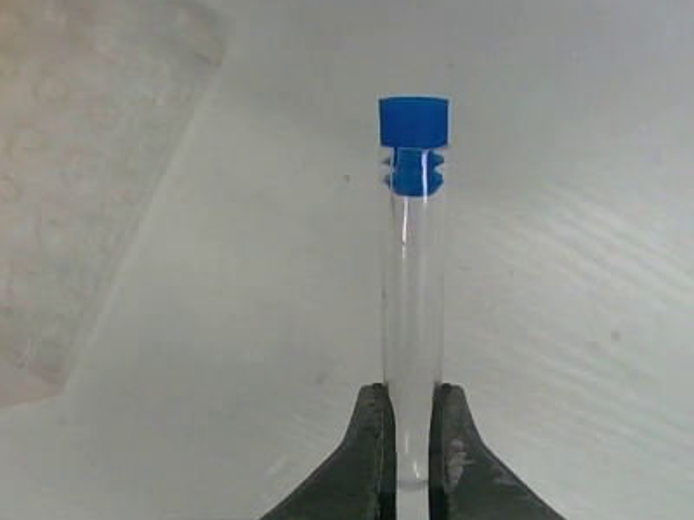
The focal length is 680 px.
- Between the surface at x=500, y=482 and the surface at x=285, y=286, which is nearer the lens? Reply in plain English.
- In the comparison between the surface at x=285, y=286 and the surface at x=500, y=482, the closer to the camera is the surface at x=500, y=482.
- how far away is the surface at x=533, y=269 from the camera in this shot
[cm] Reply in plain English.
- Looking through the camera, the surface at x=533, y=269 is about 22.8 centimeters away.
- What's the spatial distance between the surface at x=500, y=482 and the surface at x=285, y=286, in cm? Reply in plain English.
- Measured in 3D, the distance from the surface at x=500, y=482 to the surface at x=285, y=286 is 15.6 centimeters.
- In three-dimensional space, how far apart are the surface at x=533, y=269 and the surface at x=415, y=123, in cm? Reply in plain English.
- From the surface at x=533, y=269 to the surface at x=415, y=123 it is 12.3 centimeters.
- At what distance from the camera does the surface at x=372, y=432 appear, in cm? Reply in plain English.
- By my estimate, the surface at x=372, y=432 is 11.1 centimeters from the camera.
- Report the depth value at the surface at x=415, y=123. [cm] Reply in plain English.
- The surface at x=415, y=123 appears at a camera distance of 12.0 centimeters.
